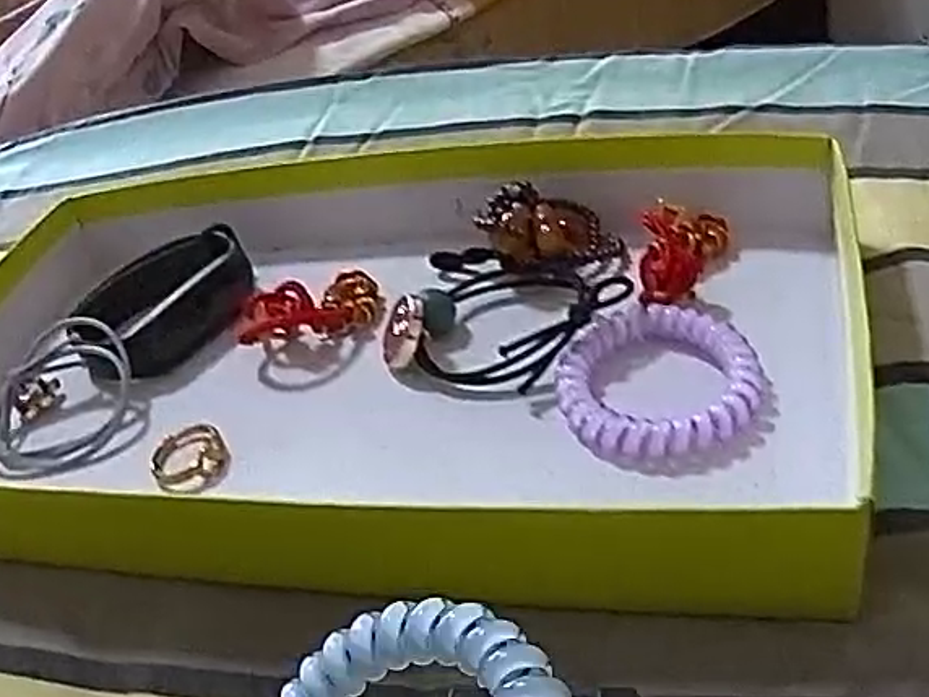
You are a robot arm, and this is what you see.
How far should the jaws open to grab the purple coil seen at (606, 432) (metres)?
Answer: Around 0.052 metres, I'd say.
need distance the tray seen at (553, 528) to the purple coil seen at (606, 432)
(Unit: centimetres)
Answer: 5.3 centimetres
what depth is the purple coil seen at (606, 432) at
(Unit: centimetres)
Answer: The purple coil seen at (606, 432) sits about 23.6 centimetres away.
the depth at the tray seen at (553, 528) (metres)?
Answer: Maybe 0.189 metres.
